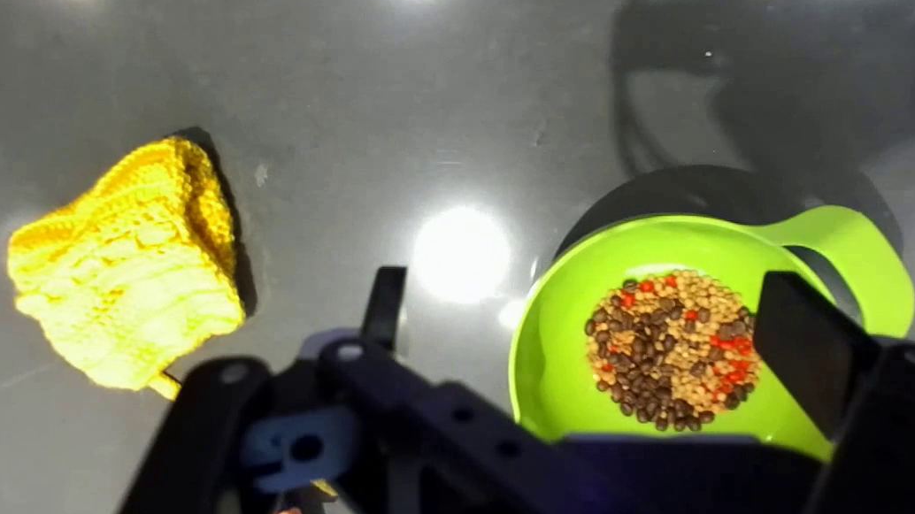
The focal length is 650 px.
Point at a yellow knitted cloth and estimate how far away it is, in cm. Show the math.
Location: (128, 269)
Opposite edges: (50, 344), (233, 220)
Span in pixels = sqrt((233 - 50)**2 + (344 - 220)**2) = 221 px
Real span ~ 16.7 cm
Depth = focal length * real span / span in pixels = 650 * 16.7 / 221 = 49.1 cm
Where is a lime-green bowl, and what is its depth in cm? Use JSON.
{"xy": [546, 368], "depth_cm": 42.9}
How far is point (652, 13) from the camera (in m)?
0.42
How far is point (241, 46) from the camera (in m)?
0.47
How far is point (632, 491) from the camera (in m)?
0.08
